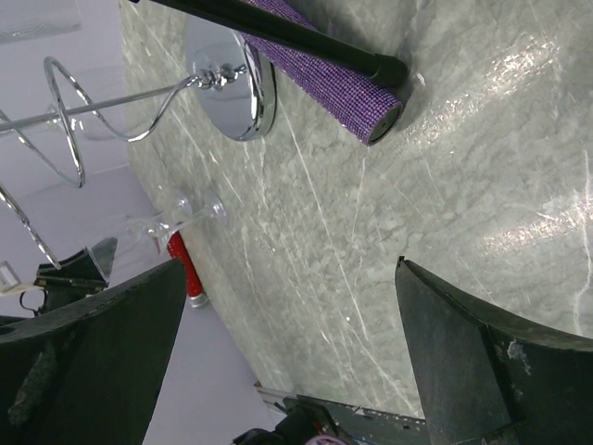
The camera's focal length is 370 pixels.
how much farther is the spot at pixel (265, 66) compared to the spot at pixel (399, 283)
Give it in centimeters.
19.2 centimetres.
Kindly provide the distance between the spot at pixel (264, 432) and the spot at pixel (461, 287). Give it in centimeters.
54.3 centimetres.
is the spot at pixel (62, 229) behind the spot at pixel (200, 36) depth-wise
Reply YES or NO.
YES.
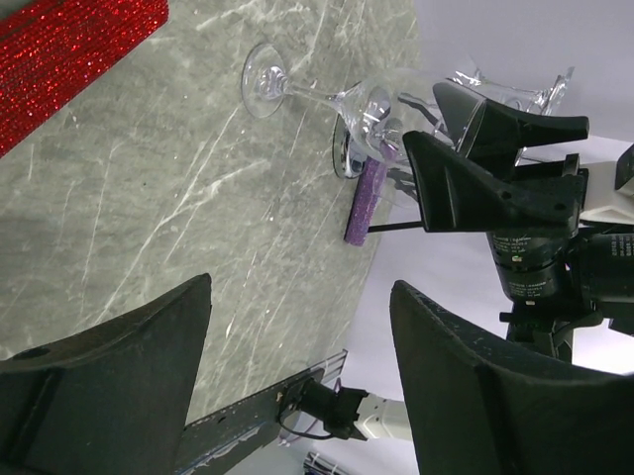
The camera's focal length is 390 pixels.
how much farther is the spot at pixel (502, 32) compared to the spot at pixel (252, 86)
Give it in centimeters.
32.8 centimetres.
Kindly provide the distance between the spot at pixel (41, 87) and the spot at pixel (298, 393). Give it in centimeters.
68.2 centimetres.
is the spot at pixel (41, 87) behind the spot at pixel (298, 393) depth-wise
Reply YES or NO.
NO.
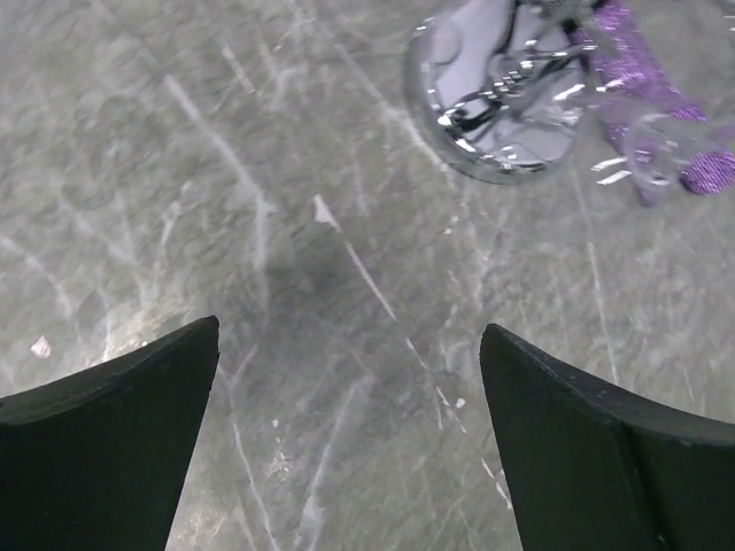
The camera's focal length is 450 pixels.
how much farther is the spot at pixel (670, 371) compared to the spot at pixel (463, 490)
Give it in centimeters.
6.6 centimetres.
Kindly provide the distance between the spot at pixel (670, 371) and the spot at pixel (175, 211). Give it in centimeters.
40.6 centimetres.
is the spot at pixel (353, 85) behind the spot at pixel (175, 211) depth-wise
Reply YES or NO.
YES.
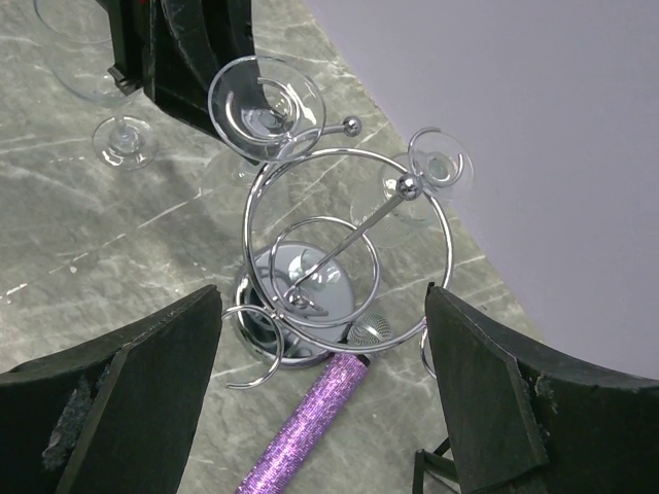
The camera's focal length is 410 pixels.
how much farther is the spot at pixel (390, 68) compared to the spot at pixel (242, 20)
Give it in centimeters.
31.7 centimetres.
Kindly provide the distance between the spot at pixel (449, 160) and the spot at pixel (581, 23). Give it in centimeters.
19.4 centimetres.
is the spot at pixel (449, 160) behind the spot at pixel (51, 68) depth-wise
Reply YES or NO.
NO.
